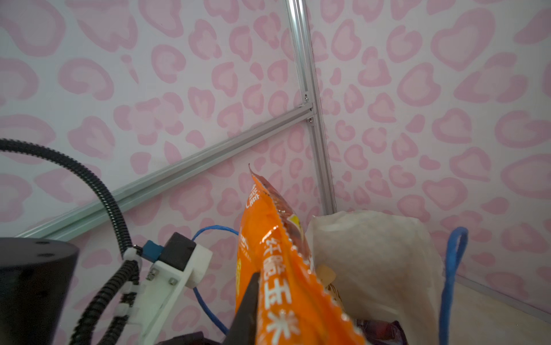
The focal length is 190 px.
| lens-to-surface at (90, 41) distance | 10.9 inches |
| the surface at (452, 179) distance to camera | 15.3 inches |
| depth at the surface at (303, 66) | 19.8 inches |
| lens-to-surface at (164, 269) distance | 6.7 inches |
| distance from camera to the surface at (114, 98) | 12.0 inches |
